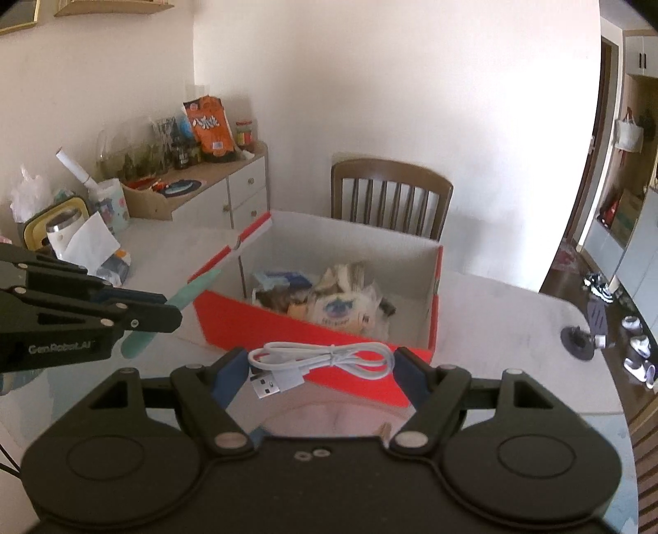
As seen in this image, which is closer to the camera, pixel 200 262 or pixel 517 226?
pixel 200 262

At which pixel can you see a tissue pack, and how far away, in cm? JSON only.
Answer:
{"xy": [82, 238], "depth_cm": 42.1}

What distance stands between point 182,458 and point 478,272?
137.4 cm

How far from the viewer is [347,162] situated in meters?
1.062

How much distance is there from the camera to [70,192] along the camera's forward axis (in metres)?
0.519

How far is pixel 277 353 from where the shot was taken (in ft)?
0.469

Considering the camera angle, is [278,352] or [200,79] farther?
[200,79]

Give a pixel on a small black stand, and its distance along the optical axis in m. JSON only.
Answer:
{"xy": [580, 337], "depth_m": 0.393}

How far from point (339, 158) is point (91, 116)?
2.975ft

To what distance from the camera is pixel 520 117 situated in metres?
0.806

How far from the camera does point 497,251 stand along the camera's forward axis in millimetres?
1138

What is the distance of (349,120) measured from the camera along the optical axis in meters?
1.016

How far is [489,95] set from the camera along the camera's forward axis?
2.637ft

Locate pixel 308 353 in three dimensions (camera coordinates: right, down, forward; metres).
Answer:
(-0.007, 0.035, 0.145)

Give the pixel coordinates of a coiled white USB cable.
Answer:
(313, 360)

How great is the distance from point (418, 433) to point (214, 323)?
338 millimetres

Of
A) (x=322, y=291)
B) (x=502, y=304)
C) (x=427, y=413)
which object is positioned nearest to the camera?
(x=427, y=413)

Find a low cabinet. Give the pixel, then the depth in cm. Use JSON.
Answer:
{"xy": [214, 193], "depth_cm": 88.3}

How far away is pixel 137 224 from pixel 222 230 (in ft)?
0.876

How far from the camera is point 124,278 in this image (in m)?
0.501

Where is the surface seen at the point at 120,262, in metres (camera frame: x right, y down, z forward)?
(-0.389, -0.034, 0.498)
